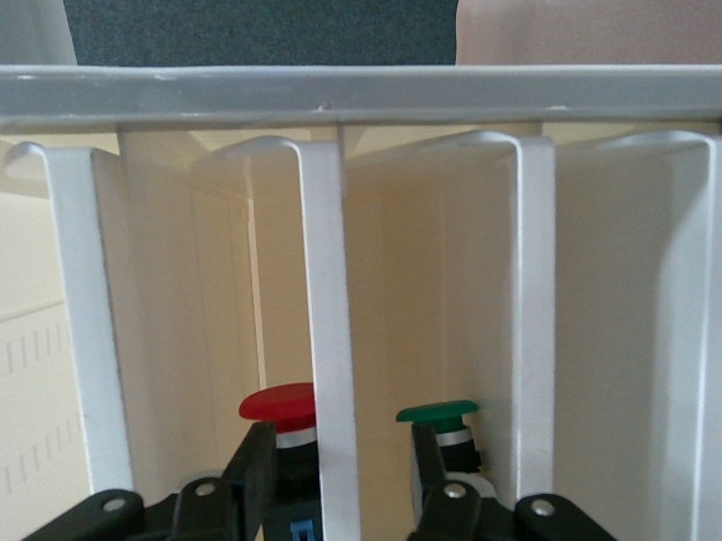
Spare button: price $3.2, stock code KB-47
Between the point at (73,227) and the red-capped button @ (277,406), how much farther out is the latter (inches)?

1.9 in

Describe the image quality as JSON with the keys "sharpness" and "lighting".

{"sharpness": "slightly soft", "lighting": "dim and uneven, with shadows inside the compartments"}

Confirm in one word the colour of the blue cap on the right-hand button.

Green

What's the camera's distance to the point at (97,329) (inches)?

5.2 in

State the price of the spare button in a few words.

$3.2 for the spare button

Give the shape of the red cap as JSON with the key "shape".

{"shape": "round, mushroom-like disc"}

